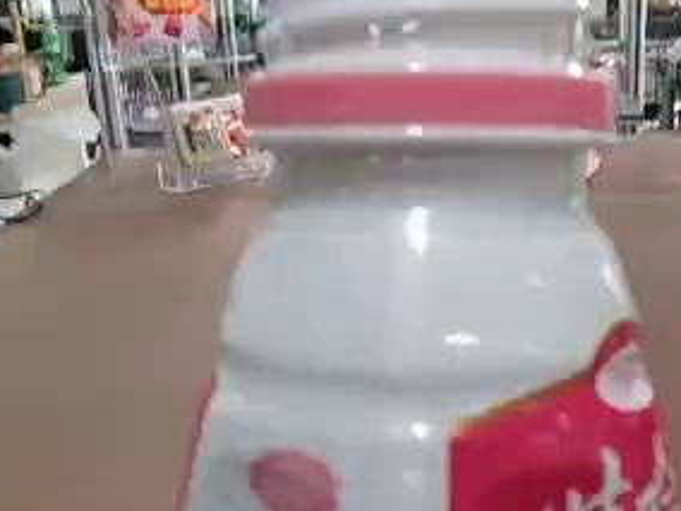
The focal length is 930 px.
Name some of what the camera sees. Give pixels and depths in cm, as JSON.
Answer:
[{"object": "bottle", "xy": [435, 488], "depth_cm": 8.2}]

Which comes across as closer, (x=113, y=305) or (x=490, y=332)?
(x=490, y=332)

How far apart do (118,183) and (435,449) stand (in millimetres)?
1445

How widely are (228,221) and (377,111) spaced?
1.092 metres

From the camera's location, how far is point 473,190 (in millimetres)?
92

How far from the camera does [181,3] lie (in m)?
1.439

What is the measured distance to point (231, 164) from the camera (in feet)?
4.708

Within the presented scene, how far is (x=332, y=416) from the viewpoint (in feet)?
0.286

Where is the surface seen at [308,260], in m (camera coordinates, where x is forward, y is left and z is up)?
(0.094, 0.003, -0.001)

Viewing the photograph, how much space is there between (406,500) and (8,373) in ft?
2.218

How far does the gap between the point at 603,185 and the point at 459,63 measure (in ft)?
4.082

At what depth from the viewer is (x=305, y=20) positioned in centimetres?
9.8

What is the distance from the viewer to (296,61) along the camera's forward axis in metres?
0.098

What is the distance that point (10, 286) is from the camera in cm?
94.5

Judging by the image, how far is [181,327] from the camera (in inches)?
30.90

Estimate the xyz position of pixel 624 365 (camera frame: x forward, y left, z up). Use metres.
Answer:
(0.089, -0.028, -0.011)

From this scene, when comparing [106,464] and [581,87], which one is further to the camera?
[106,464]

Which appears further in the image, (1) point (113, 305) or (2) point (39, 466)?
(1) point (113, 305)
